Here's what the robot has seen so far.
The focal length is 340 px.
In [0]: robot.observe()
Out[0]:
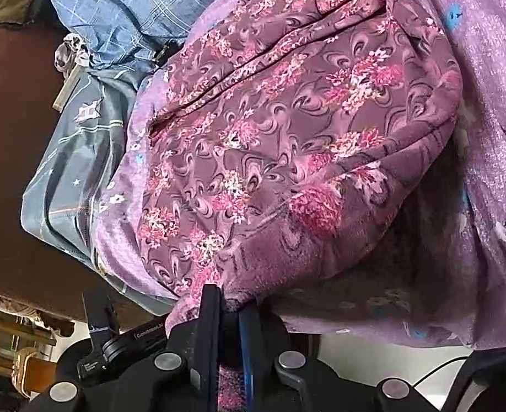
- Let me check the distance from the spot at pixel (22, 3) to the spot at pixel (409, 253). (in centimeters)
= 119.0
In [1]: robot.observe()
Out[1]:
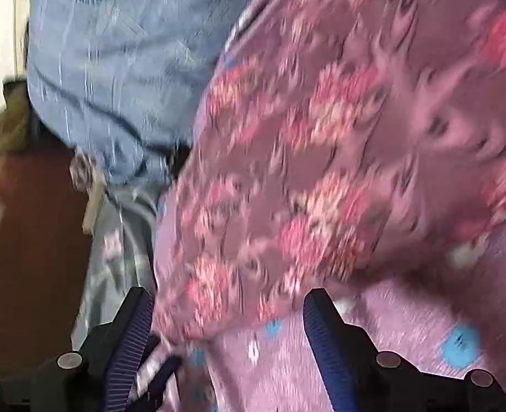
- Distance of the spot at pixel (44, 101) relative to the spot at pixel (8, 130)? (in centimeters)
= 30.4
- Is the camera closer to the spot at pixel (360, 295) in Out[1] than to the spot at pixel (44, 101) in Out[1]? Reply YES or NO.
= YES.
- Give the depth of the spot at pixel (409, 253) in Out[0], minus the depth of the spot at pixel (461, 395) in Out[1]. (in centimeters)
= 15.6
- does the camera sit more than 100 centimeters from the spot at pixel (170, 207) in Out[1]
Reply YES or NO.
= NO.
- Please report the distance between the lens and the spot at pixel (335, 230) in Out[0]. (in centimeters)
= 12.1
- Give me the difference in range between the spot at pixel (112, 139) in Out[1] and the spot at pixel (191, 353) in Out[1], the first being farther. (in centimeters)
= 32.8
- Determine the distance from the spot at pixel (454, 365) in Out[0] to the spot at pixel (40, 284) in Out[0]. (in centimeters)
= 99.0
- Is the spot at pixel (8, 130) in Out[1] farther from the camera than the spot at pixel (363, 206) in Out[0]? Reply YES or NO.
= YES.
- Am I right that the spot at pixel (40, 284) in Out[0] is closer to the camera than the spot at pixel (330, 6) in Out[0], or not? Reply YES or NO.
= NO.
